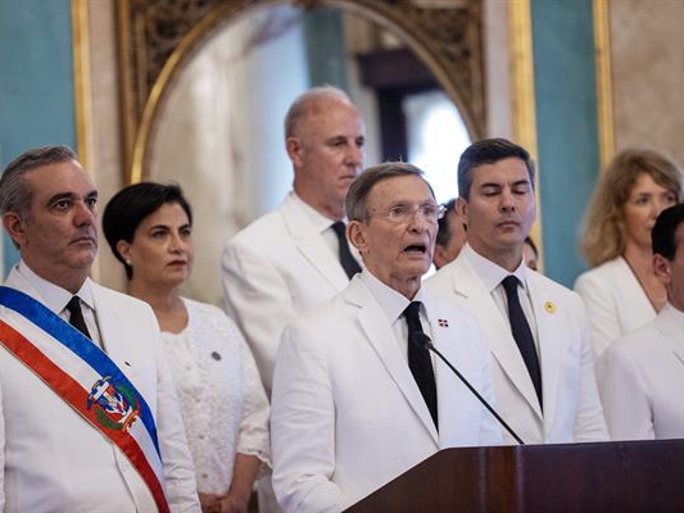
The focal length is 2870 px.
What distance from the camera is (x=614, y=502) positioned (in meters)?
5.58

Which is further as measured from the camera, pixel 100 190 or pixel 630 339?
pixel 100 190

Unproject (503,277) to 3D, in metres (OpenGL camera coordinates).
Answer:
(0.42, -0.06, -7.51)

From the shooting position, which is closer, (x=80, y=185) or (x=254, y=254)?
(x=80, y=185)

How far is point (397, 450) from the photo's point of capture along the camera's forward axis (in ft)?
21.2

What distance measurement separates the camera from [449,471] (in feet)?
18.0

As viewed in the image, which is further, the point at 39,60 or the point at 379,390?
the point at 39,60

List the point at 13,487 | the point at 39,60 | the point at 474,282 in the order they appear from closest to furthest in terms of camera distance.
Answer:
1. the point at 13,487
2. the point at 474,282
3. the point at 39,60

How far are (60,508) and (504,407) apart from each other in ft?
4.97

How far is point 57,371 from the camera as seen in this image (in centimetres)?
625

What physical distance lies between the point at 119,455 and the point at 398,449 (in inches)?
25.1

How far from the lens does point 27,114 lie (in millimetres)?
10441

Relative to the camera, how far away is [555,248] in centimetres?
1179

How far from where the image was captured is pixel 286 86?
1237cm

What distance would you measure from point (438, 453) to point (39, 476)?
3.35 feet

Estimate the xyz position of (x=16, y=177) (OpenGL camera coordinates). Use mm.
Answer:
(-750, 182, -6596)

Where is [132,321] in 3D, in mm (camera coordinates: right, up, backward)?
(-495, -153, -6787)

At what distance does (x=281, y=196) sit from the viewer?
12.3 m

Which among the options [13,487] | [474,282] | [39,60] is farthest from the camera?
[39,60]

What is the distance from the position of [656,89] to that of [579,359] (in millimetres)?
4910

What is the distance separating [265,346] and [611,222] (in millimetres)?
1615

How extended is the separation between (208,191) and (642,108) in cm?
187

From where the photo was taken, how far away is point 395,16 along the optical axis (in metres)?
11.8
